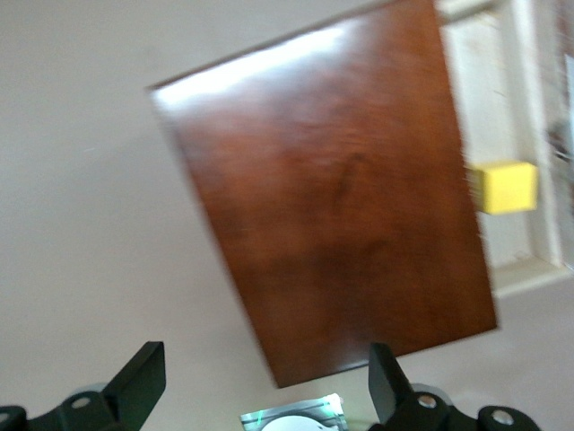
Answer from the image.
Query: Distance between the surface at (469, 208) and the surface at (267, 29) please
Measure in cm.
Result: 35.5 centimeters
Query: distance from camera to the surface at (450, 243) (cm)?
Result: 34.1 centimeters
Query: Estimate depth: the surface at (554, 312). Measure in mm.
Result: 592 millimeters
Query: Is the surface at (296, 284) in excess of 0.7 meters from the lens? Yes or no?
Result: no
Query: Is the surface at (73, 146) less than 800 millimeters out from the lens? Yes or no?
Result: yes
